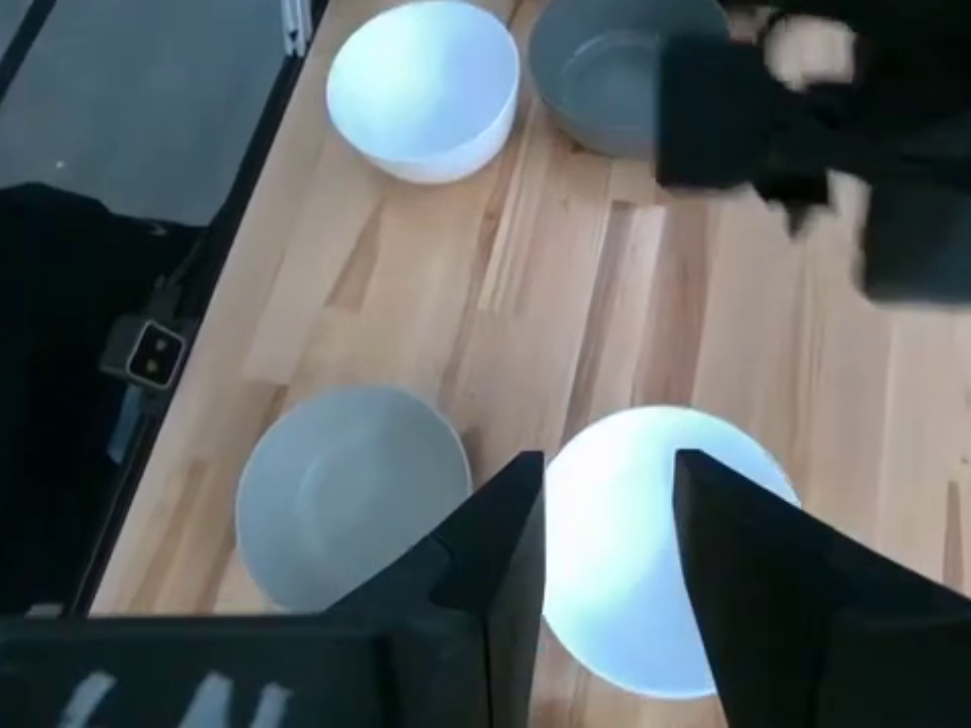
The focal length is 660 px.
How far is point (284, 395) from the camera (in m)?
0.51
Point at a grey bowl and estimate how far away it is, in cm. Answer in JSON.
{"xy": [593, 41], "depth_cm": 56.0}
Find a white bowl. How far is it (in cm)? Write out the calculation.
Pixel: (423, 81)
Edge pixels: (326, 92), (516, 92)
Size in the image = 516 - 326 = 190 px
True size ≈ 15.3 cm
Distance from the camera = focal length * true size / size in the image = 660 * 15.3 / 190 = 53.1 cm
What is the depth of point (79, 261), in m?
0.75
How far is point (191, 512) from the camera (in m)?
0.49
